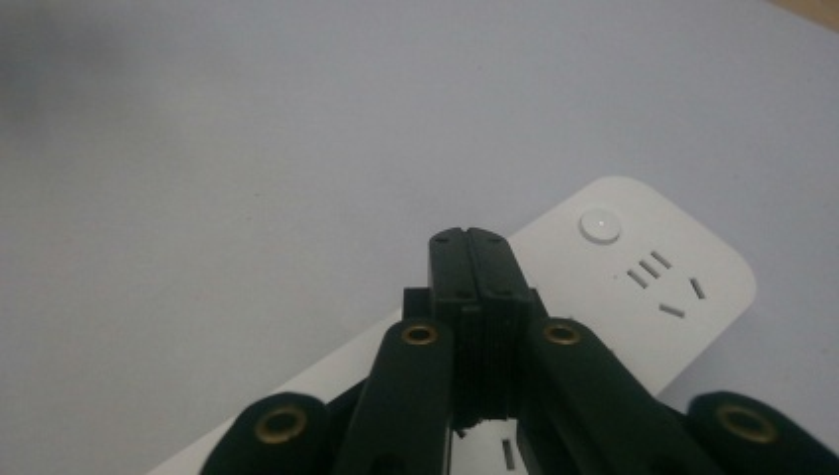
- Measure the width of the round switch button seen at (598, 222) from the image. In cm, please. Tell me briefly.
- Around 1.4 cm, I'd say.
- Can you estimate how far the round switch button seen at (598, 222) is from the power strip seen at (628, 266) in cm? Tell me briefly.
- Roughly 1.9 cm in a straight line.
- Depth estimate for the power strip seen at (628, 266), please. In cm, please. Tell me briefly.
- Depth: 14.6 cm.
